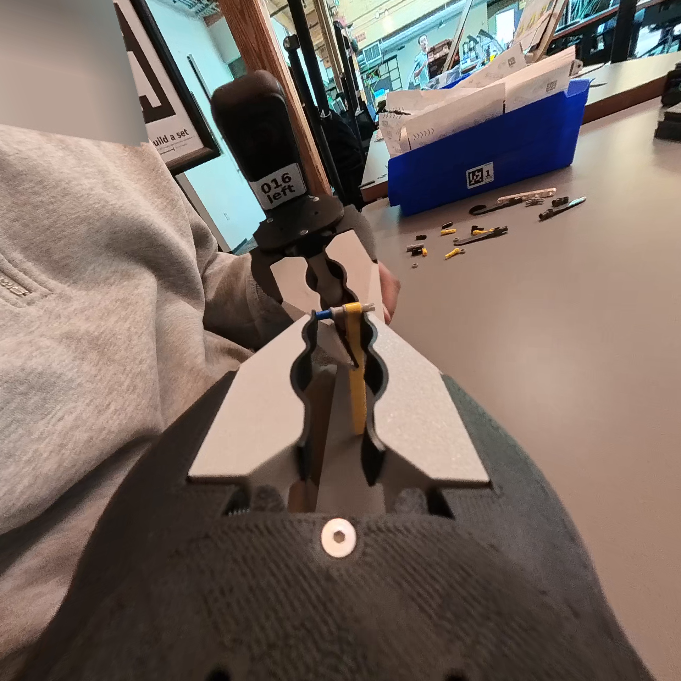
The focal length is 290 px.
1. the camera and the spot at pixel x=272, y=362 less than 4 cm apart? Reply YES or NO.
NO
